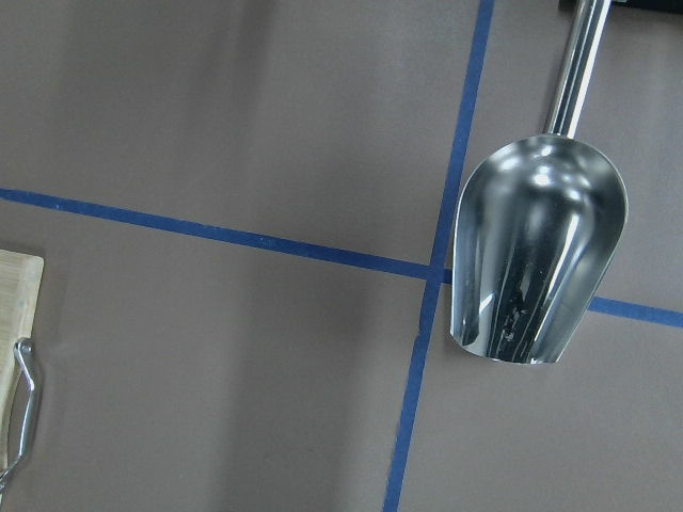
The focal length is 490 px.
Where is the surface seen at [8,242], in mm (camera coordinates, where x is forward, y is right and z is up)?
(380, -259, 9)

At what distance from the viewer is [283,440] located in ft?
1.155

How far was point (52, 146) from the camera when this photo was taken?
37.9cm

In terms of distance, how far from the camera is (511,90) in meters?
0.341

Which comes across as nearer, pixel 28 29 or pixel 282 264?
pixel 282 264

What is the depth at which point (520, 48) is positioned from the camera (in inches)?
13.40

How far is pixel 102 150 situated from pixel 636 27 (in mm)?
390

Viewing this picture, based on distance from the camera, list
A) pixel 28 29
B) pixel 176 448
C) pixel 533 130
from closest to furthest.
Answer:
1. pixel 533 130
2. pixel 176 448
3. pixel 28 29

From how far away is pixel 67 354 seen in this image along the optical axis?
0.372 metres

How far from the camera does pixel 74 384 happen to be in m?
0.371

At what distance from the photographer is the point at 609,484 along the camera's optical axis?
0.326m

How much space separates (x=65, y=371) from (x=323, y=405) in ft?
0.650

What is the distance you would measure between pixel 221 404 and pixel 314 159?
19.0 cm

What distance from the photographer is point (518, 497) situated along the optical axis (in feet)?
1.091

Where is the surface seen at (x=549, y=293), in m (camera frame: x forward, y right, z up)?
(0.309, 0.129, -0.025)

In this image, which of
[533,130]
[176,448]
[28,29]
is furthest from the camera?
[28,29]

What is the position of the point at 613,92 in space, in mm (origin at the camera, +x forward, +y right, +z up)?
(332, 182, 109)

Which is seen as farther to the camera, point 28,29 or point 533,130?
point 28,29

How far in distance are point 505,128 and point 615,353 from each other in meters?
0.168

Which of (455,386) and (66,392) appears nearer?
(455,386)

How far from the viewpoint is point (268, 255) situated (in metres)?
0.357

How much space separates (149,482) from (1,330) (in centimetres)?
15.6

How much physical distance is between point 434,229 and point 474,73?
113 mm
